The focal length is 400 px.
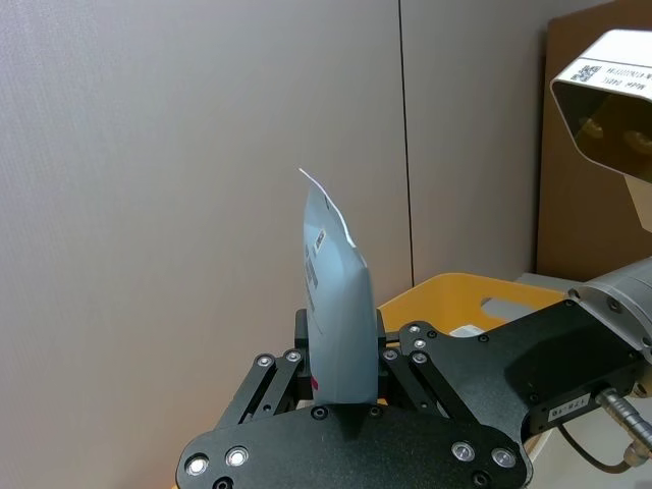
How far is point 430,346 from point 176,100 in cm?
26.7

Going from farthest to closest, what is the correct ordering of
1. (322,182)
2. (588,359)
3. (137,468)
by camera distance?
(322,182) → (137,468) → (588,359)

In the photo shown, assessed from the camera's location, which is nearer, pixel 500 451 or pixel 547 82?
pixel 500 451

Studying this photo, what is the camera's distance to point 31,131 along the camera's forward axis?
25.7 cm

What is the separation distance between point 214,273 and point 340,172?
185 millimetres

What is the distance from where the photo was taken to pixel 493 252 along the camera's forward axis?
76.2 centimetres

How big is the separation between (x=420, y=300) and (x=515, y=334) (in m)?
0.407

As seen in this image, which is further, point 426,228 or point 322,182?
point 426,228

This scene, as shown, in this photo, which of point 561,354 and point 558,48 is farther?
point 558,48

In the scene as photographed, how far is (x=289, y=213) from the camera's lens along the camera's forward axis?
16.36 inches

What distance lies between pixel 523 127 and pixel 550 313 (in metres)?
0.679

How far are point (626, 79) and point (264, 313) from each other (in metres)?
0.353

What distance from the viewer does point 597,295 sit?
0.187 metres

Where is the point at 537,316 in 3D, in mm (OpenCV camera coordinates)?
(104, 34, 195)

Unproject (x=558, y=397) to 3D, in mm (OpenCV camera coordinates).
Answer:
(96, 62, 163)

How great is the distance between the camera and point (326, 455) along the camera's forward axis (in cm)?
11.3

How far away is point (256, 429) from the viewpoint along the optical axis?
12.2 centimetres

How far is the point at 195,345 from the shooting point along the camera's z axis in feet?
1.186

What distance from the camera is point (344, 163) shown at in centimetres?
45.8

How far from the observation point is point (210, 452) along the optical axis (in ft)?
0.383

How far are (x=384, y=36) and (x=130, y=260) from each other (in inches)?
14.76

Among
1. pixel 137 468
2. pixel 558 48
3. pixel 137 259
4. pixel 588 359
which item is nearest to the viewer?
pixel 588 359

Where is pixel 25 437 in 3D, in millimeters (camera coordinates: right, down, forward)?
(-211, 135, 280)
